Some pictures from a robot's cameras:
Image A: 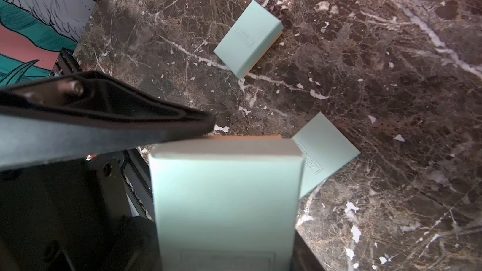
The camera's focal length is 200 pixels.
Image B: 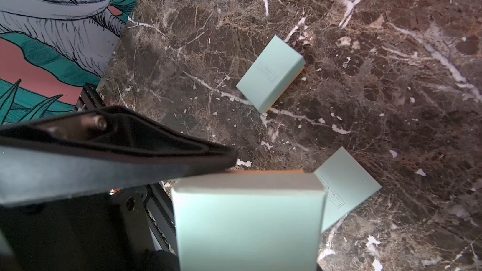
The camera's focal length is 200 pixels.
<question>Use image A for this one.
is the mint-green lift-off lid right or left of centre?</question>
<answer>right</answer>
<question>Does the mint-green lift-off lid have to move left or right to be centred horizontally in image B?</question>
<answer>left</answer>
